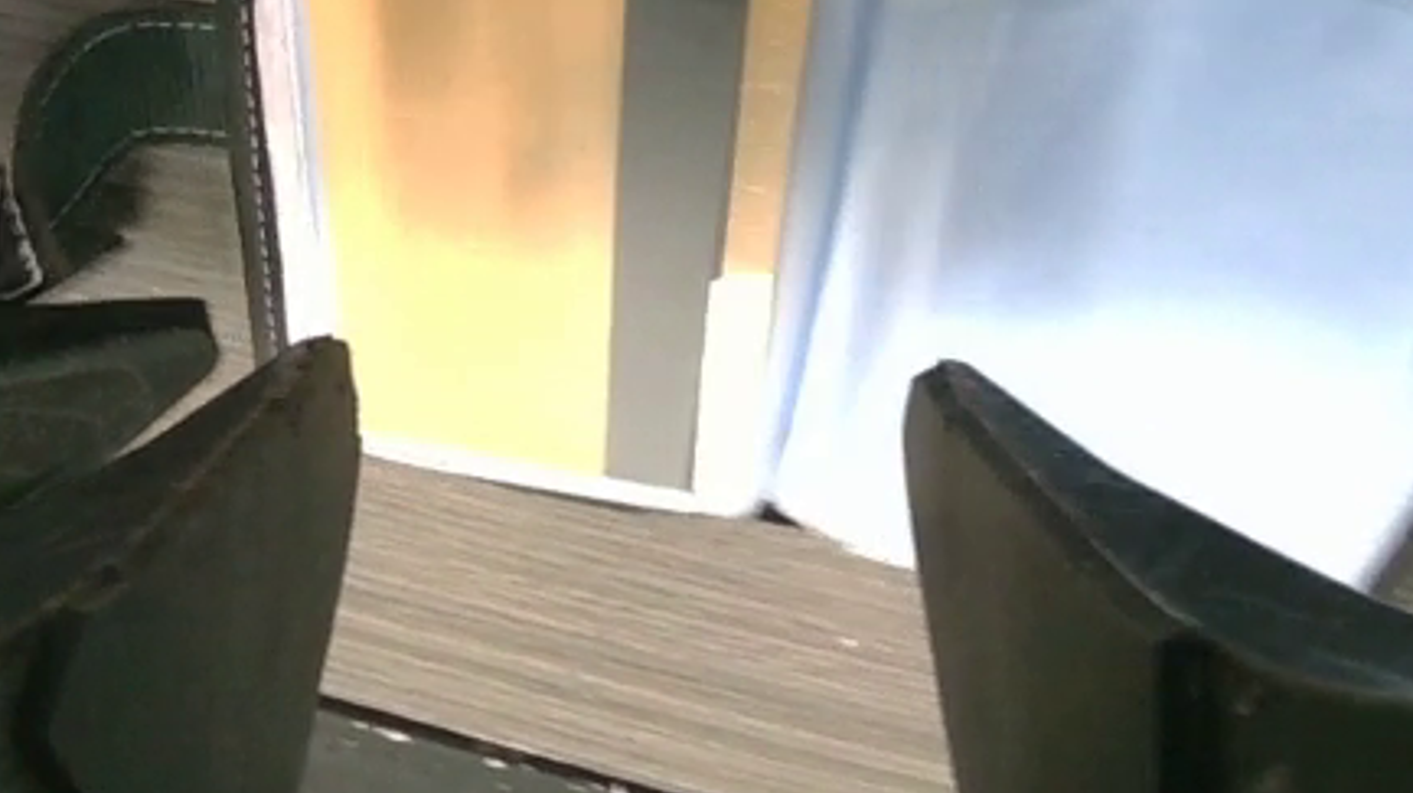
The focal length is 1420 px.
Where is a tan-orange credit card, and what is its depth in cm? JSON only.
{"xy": [559, 17], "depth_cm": 15.1}
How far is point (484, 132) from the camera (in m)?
0.16
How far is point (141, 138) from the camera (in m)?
0.19
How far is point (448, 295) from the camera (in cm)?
17.7
